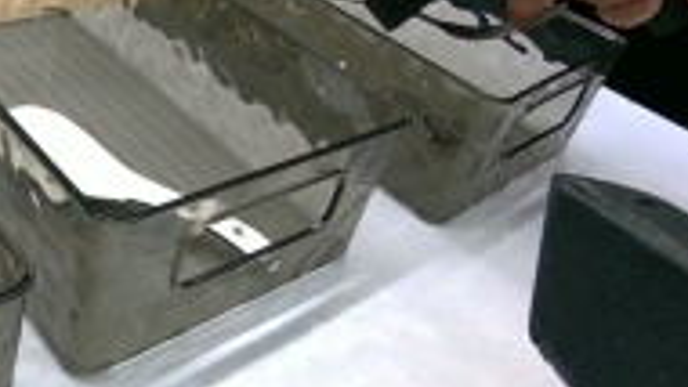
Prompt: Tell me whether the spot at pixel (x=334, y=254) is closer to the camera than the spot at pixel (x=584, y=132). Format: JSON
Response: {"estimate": true}

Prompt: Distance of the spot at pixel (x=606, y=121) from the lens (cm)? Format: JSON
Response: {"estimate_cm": 58.1}

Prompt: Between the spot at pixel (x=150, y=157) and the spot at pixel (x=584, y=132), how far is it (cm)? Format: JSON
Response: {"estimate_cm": 30.5}

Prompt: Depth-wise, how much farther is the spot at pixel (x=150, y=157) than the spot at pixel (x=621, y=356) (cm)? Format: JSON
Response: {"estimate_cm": 29.3}

